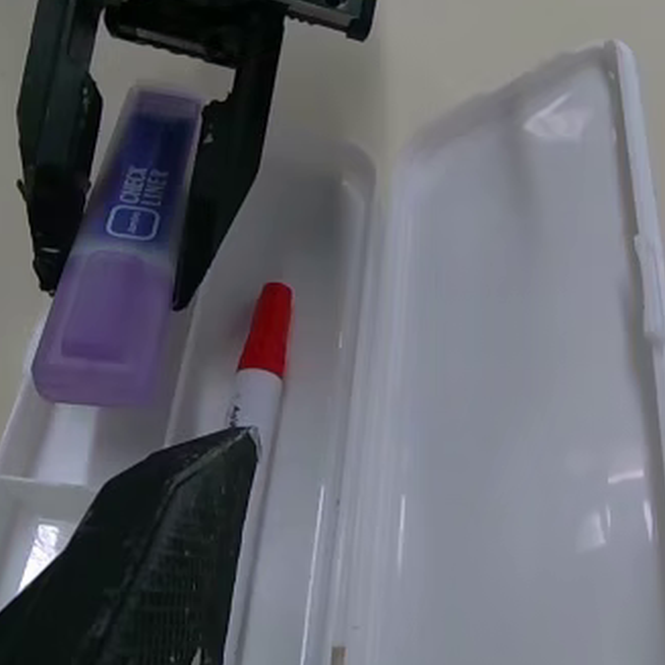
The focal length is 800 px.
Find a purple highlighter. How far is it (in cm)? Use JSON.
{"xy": [100, 354], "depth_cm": 18.3}
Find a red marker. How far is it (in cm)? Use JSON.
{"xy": [263, 365], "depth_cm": 23.3}
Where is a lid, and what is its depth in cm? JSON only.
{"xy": [529, 659], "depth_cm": 17.0}
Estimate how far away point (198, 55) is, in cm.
21.7
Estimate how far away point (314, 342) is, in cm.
24.9
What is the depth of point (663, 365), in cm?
16.8
